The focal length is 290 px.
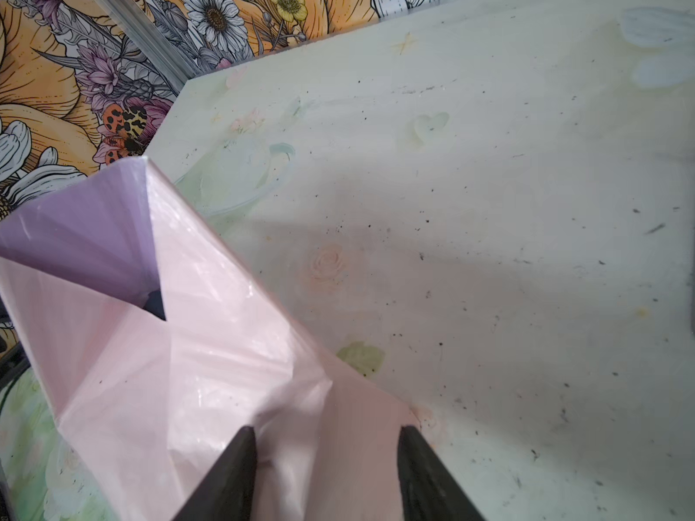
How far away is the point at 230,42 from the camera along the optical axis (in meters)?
0.577

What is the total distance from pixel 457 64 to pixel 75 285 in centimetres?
36.3

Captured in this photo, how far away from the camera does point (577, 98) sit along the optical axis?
24.5 cm

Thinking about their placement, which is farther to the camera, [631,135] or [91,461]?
[631,135]

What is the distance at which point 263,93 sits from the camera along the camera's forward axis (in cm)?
46.8

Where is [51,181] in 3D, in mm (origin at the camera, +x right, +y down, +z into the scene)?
(-555, -139, 516)

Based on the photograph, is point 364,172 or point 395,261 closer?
point 395,261

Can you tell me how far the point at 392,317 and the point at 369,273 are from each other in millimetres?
43

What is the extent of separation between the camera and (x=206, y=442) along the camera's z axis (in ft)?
0.327

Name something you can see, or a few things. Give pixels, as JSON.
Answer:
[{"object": "gift box", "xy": [156, 307]}]

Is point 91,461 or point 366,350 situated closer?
point 91,461

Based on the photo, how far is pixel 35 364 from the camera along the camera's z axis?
0.412ft

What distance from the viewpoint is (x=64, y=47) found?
1.692ft

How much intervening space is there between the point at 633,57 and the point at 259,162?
1.199 ft

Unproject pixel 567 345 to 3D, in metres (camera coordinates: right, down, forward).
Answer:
(0.129, 0.048, 0.180)

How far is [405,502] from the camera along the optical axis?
84 mm

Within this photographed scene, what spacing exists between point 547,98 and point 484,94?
0.162 ft

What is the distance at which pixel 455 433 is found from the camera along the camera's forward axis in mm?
182
